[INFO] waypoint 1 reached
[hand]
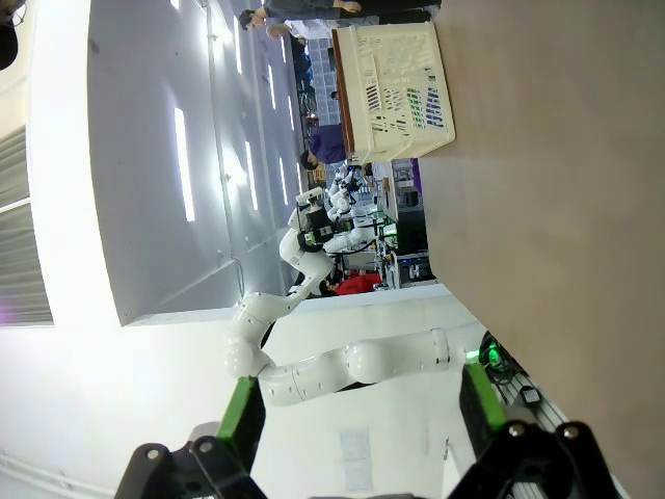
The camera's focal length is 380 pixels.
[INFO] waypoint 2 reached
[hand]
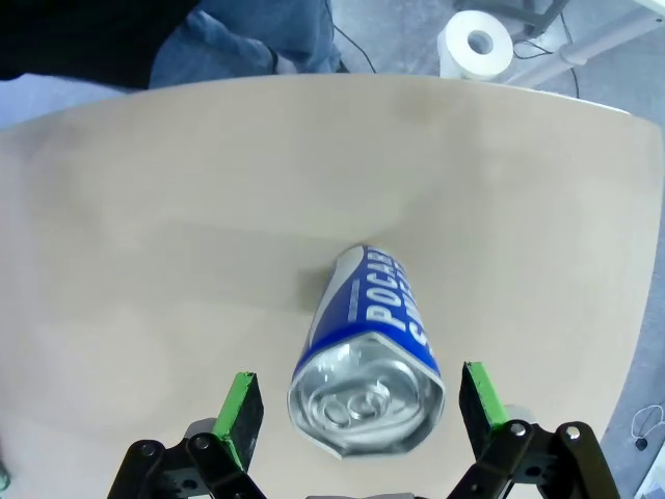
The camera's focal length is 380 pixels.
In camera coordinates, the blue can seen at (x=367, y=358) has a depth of 11.5 cm.
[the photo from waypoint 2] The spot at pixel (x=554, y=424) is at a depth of 26.6 cm.
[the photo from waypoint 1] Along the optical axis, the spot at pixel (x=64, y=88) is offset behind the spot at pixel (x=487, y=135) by 116.8 cm.
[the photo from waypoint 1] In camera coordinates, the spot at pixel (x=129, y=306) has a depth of 202.6 cm.
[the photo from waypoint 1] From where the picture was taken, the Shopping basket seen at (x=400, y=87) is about 63.1 cm away.
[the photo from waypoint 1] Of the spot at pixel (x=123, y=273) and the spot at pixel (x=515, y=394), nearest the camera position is the spot at pixel (x=515, y=394).
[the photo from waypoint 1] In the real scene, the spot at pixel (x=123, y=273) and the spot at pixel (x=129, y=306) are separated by 19.7 cm, point to point.
